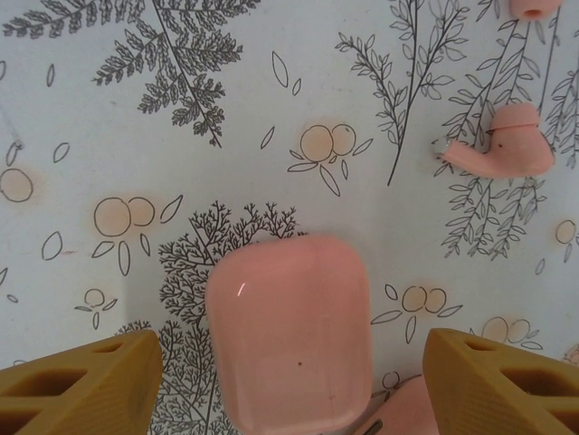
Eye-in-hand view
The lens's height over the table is 10.1 centimetres.
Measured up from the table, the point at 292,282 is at 1.9 centimetres.
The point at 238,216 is 0.0 centimetres above the table.
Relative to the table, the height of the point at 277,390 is 2.0 centimetres.
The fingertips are 1.9 centimetres off the table.
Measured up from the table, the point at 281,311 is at 2.0 centimetres.
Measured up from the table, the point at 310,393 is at 2.0 centimetres.
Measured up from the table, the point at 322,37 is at 0.0 centimetres.
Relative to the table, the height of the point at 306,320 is 2.0 centimetres.
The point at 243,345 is 1.9 centimetres above the table.
